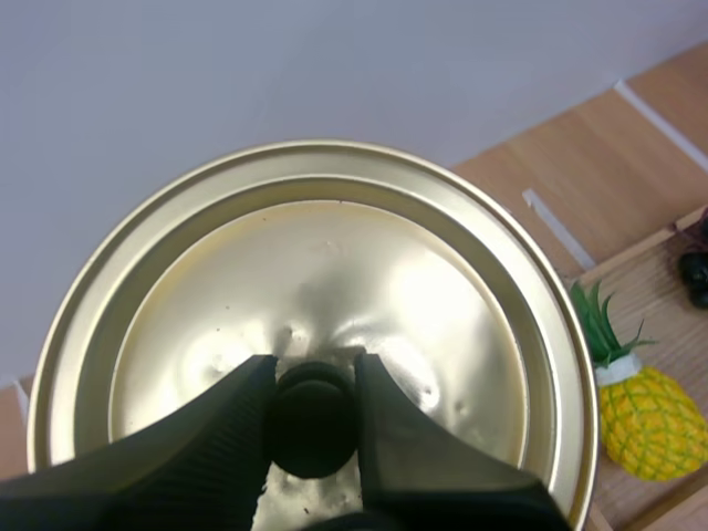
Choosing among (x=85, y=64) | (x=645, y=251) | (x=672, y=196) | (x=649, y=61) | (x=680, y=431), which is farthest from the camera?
(x=649, y=61)

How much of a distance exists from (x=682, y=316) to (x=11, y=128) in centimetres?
44.3

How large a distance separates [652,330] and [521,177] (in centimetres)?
17.1

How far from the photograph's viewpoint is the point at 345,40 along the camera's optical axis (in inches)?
9.20

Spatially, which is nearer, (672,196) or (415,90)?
(415,90)

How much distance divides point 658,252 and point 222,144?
0.35 m

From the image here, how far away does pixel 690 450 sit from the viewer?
0.817 ft

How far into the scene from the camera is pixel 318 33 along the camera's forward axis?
0.22m

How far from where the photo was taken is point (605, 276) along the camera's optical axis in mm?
350

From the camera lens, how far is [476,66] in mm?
310

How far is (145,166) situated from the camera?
0.23m

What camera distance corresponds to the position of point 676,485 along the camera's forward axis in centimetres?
28.9

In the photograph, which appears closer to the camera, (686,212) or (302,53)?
(302,53)

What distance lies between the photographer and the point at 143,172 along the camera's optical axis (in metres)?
0.24

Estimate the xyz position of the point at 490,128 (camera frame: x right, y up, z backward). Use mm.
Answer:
(119, 125, -396)

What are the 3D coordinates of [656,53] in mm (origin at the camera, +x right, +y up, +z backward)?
(305, 218, -441)

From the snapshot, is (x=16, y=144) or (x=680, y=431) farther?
(x=680, y=431)

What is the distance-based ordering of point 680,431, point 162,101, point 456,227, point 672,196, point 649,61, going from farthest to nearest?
point 649,61, point 672,196, point 680,431, point 162,101, point 456,227

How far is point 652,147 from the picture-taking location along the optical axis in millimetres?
416

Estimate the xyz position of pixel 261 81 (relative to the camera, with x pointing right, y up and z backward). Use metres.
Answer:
(-0.053, 0.097, -0.228)

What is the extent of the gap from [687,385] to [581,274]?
10.8 cm

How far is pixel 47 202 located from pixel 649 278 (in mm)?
424

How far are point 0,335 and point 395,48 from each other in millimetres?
325
